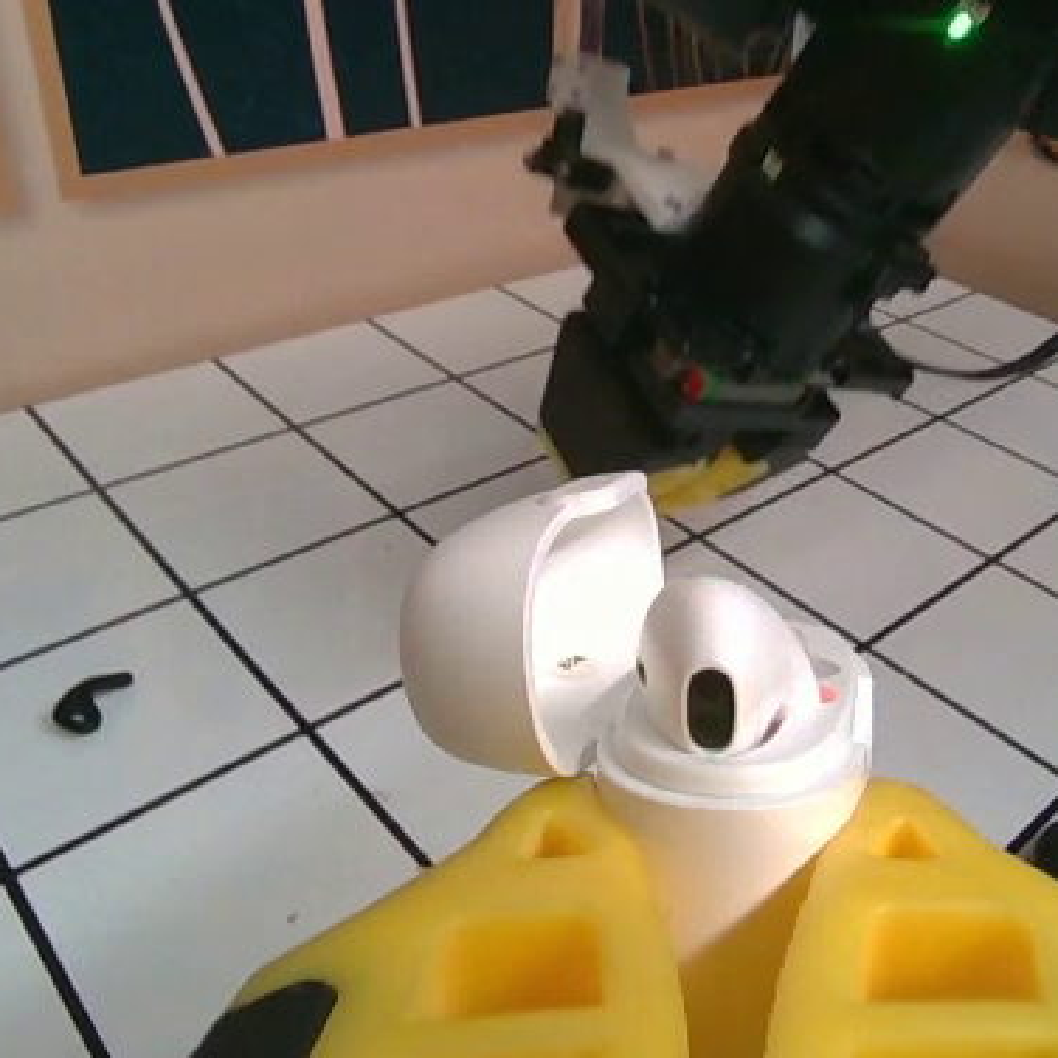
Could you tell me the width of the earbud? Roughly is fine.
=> Around 12 mm across.
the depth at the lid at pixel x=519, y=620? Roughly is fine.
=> The camera is 80 mm from the lid at pixel x=519, y=620.
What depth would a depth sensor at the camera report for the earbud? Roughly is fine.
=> Depth: 81 mm.
